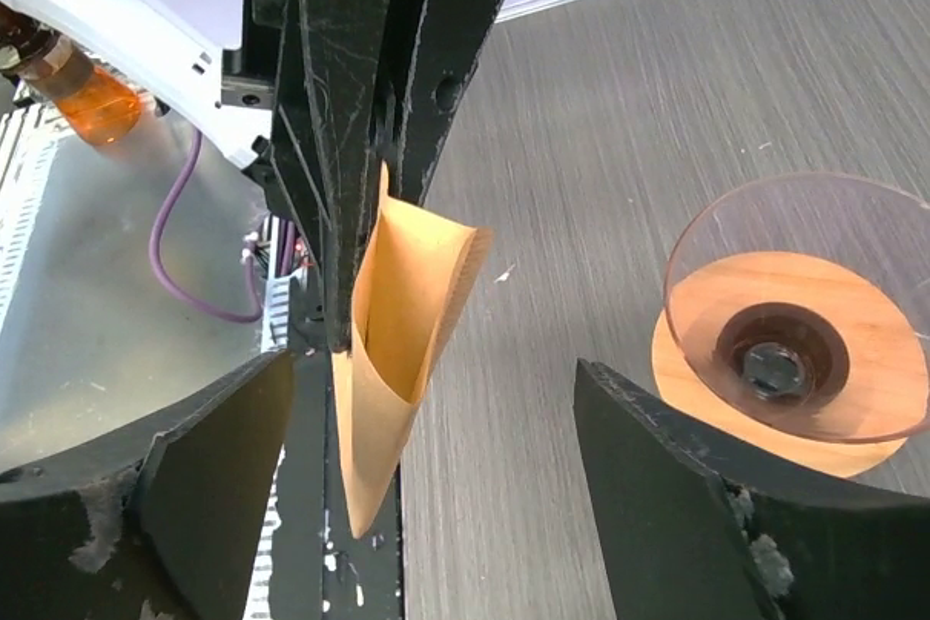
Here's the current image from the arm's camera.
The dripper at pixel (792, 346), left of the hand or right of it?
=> Easy: right.
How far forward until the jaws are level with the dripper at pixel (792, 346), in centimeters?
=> 9.5 cm forward.
